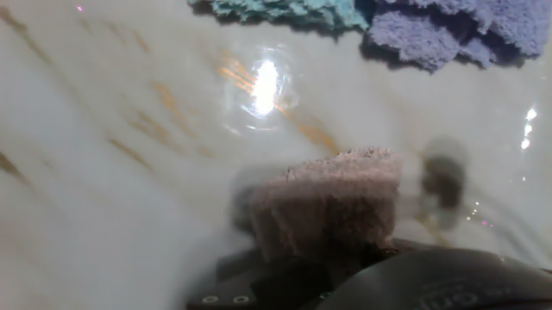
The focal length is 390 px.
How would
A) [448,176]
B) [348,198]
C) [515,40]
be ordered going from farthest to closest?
[448,176], [515,40], [348,198]

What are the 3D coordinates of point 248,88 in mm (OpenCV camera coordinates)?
(-19, -40, 226)

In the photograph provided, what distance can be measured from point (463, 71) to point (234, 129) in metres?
0.14

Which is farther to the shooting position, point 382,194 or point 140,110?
point 140,110

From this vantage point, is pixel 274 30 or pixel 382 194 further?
pixel 274 30

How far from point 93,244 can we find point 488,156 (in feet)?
0.78

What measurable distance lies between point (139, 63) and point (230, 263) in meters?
0.13

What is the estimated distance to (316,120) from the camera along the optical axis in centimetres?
22.9

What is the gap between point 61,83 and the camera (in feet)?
0.72

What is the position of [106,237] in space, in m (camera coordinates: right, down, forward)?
(-0.100, 0.046, 0.224)

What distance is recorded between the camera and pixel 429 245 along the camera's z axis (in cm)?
23.2

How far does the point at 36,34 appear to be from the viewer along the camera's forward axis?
216 millimetres

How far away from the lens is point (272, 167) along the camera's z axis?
0.750ft

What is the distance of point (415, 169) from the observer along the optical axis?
234mm

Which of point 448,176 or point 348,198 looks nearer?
point 348,198

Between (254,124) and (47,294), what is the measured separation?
0.502ft

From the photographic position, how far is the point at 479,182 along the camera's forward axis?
0.778ft

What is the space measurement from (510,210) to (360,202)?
0.13 meters

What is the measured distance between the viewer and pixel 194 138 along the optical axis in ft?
0.74

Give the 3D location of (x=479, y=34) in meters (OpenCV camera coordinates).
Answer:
(0.113, -0.070, 0.224)

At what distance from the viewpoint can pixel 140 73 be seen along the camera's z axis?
0.725 ft

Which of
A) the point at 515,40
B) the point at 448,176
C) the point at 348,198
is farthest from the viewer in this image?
the point at 448,176

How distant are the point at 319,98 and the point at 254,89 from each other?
0.127 ft
